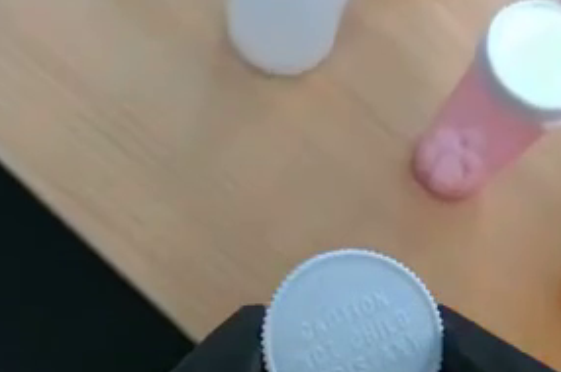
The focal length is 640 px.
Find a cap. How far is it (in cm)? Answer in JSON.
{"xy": [352, 325], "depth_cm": 9.2}
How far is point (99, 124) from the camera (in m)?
0.184
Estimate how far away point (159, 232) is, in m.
0.177
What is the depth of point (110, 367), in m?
0.207
